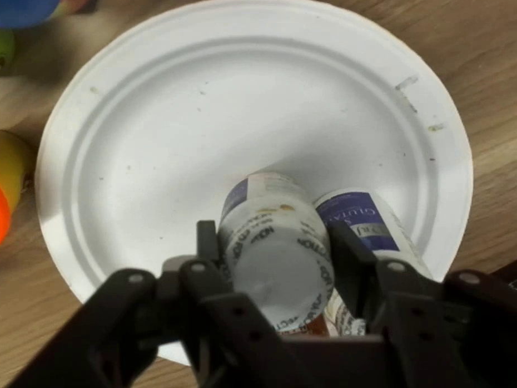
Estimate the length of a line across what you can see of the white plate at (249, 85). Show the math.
Physical span ≈ 19.6 cm
Opposite edges: (39, 156), (464, 129)
Span in the image = √((464 - 39)² + (156 - 129)²) = 426 px
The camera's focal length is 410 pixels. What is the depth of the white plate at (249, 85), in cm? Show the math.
Depth = focal length · physical span / span in the image = 410 · 19.6 / 426 = 18.9 cm
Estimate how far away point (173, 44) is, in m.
0.179
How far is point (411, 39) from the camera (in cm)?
18.3
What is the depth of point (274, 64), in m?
0.189
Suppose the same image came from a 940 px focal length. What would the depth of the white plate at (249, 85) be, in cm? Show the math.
Depth = focal length · physical span / span in the image = 940 · 19.6 / 426 = 43.2 cm
